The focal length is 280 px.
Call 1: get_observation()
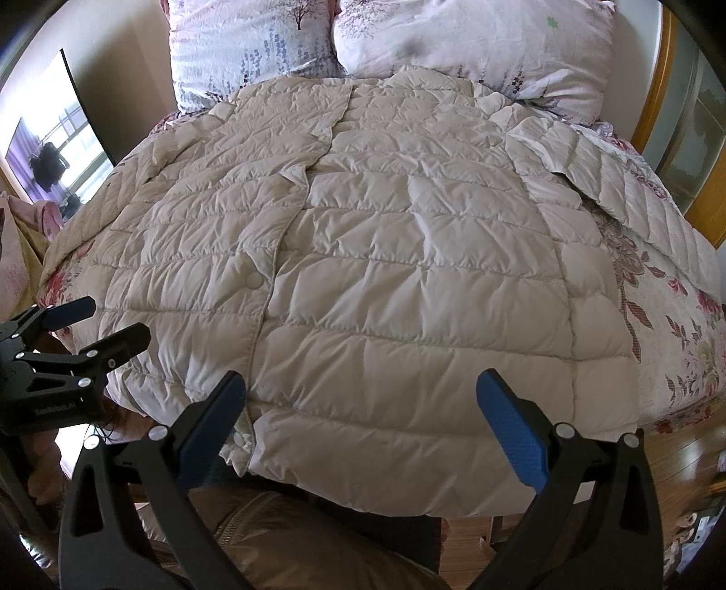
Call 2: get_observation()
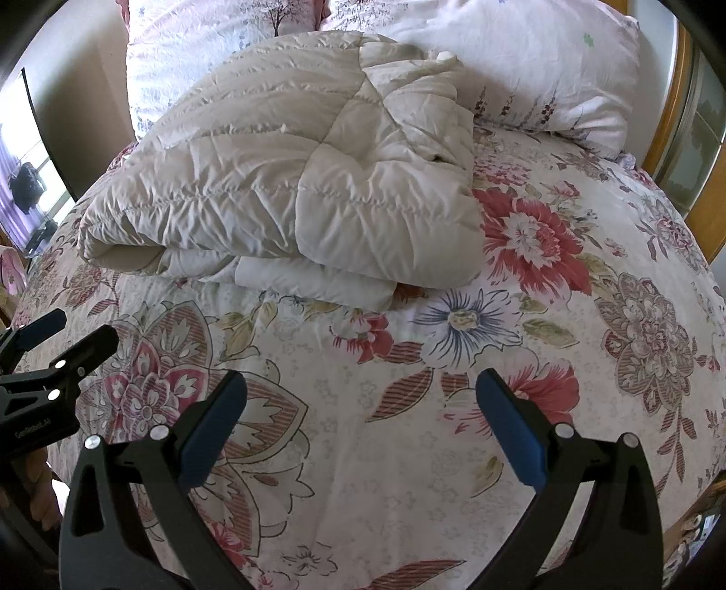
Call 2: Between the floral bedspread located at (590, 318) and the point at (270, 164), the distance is 21 centimetres.
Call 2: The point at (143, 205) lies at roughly 10 centimetres from the camera.
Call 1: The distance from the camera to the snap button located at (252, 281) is 16 centimetres.
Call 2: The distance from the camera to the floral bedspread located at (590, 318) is 14 centimetres.
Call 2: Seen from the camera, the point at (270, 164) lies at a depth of 10 centimetres.
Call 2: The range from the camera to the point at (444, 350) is 13 centimetres.
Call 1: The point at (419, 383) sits 13 centimetres from the camera.
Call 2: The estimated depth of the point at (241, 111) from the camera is 12 centimetres.
